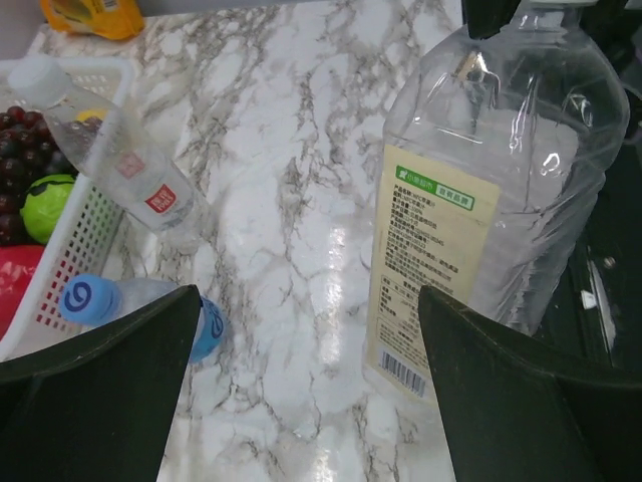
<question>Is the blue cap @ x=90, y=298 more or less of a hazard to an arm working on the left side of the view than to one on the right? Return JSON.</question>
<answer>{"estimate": "more"}</answer>
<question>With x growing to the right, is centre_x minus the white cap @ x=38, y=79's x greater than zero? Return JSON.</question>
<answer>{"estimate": "yes"}</answer>
